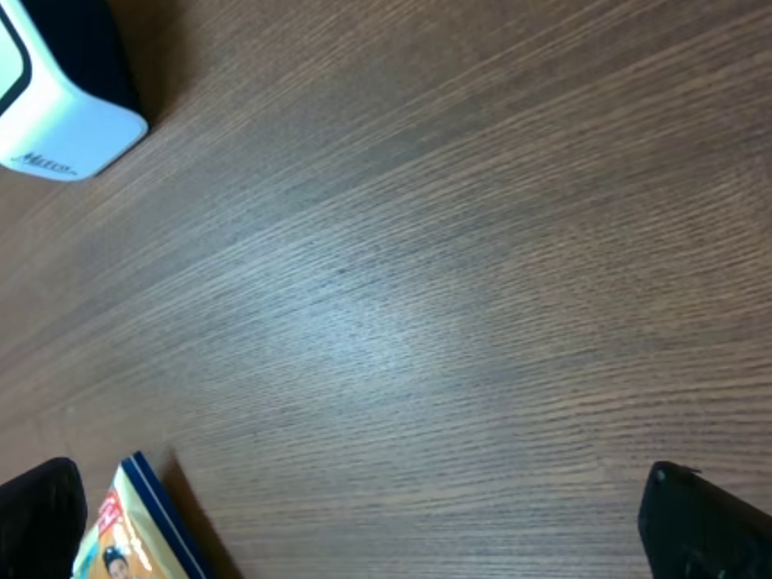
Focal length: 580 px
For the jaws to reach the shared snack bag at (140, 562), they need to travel 129 millimetres left, 217 millimetres down and 161 millimetres forward.
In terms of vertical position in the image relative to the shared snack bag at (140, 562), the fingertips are further up.
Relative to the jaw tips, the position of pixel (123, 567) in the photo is lower.
